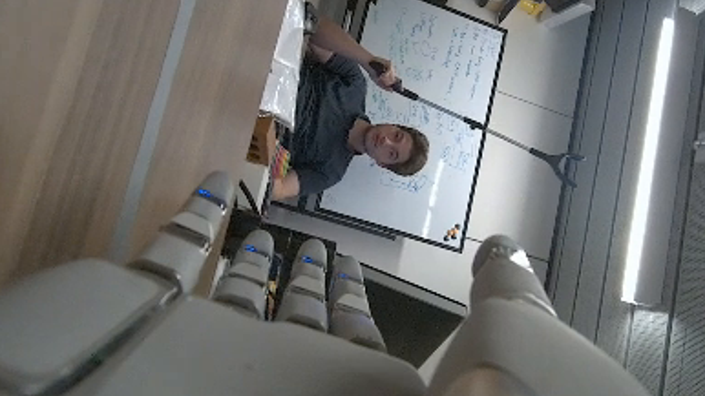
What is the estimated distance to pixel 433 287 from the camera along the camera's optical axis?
229.6cm

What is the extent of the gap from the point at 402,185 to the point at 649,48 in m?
1.42

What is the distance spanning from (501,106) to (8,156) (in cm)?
258.6

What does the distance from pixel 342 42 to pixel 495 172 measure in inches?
51.68

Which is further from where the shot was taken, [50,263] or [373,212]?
[373,212]

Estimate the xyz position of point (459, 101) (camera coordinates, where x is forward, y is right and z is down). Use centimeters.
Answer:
(215.9, 57.7, -47.2)

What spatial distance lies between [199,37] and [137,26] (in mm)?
79

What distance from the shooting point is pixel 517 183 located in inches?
95.04

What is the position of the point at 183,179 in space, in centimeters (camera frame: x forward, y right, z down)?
(31.0, -12.3, -1.1)

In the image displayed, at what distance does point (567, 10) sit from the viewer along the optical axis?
2.34m

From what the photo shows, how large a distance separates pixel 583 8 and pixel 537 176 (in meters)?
0.91

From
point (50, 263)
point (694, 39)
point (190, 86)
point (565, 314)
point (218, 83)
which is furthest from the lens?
point (565, 314)

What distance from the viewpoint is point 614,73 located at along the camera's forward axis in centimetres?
224.9

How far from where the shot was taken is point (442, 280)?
2305 millimetres

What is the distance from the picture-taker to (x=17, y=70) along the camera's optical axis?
0.14 metres

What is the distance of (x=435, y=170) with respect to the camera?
82.92 inches

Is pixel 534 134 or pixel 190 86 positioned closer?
pixel 190 86

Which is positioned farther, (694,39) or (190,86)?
(694,39)

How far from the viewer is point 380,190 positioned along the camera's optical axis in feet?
6.78

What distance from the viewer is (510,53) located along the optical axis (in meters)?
2.51

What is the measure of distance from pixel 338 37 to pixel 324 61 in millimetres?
108

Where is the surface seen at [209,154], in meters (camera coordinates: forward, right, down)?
(0.358, -0.120, -0.033)

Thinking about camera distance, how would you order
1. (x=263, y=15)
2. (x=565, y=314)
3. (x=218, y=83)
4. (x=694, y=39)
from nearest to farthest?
(x=218, y=83), (x=263, y=15), (x=694, y=39), (x=565, y=314)
